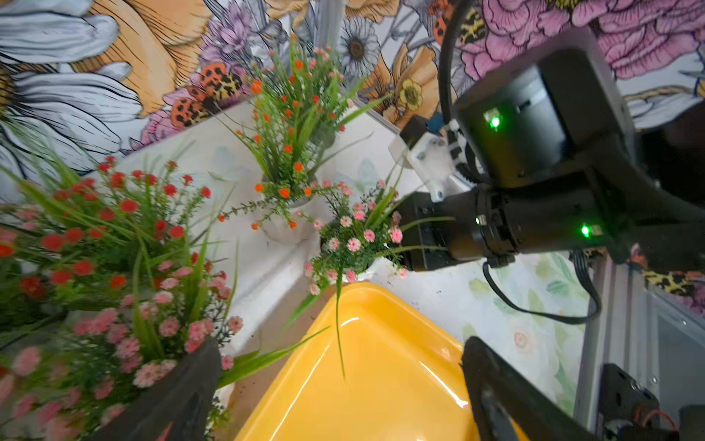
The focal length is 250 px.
- From this vantage point, how far off is the potted gypsophila near (x=294, y=126)? Use meters. Number only.
= 0.285
- For this image, determine the depth of the pink-flowered pot near (x=354, y=244). Use meters. Number only.
= 0.218
- depth of the pink-flowered plant near (x=163, y=335)
Use meters. Number only.
= 0.160
- The point at (x=455, y=329) and the point at (x=124, y=217): which of them is farther from the lens?
= point at (x=455, y=329)
